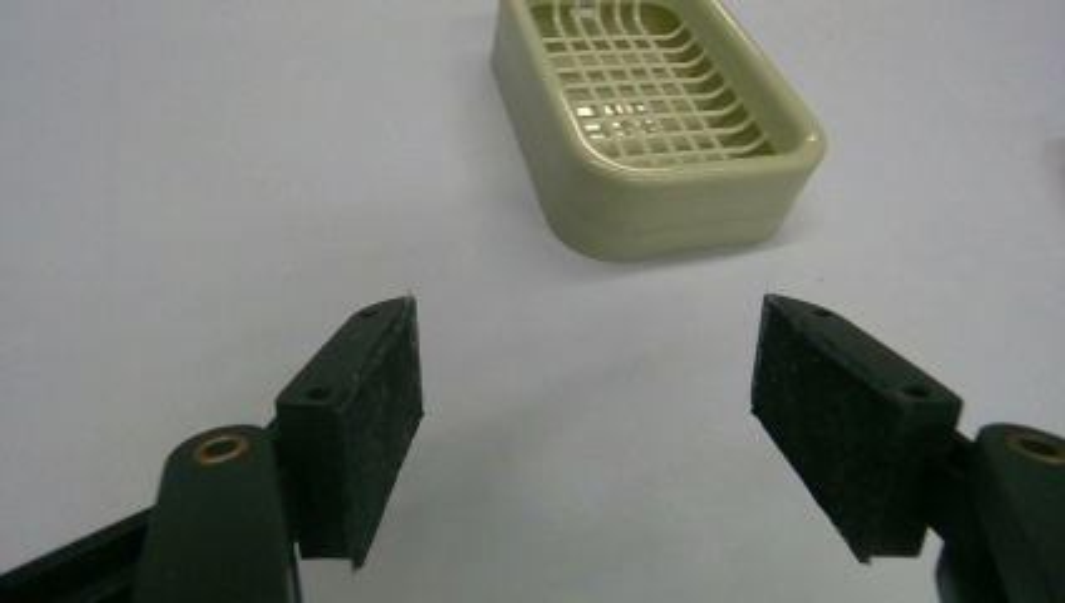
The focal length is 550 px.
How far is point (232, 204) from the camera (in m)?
0.164
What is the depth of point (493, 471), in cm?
12.9
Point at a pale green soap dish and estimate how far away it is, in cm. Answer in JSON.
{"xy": [671, 134], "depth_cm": 18.2}
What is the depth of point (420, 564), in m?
0.116
